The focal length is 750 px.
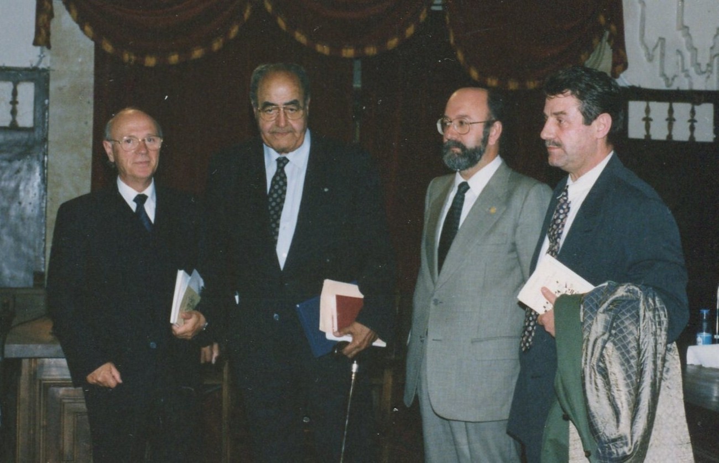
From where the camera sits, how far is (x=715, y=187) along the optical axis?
5.20 meters

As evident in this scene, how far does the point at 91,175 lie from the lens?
4.84m

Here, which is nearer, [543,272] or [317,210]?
[543,272]

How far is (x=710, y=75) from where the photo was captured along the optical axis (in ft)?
17.5

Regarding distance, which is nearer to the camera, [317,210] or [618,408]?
[618,408]

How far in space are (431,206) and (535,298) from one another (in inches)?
32.6

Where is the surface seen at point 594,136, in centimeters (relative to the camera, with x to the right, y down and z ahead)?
(69, -28, 221)

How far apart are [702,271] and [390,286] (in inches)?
131

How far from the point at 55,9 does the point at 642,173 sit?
13.3 feet

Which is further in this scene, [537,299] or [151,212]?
[151,212]

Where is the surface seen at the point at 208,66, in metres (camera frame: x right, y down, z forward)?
(-0.99, -1.08, 4.91)

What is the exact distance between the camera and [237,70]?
492cm

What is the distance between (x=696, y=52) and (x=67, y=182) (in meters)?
4.40

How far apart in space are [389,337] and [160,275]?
861 millimetres

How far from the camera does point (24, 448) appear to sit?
10.4 feet

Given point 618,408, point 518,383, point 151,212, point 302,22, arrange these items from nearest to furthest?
point 618,408
point 518,383
point 151,212
point 302,22

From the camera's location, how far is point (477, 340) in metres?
2.54

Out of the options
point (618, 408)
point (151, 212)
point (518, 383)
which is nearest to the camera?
point (618, 408)

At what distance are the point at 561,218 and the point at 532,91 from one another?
10.1ft

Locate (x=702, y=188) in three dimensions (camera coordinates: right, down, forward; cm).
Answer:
(238, -30, 521)

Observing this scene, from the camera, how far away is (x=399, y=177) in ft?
16.9

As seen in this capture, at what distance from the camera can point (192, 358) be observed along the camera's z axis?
2.82 m

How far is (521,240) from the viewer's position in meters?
2.54
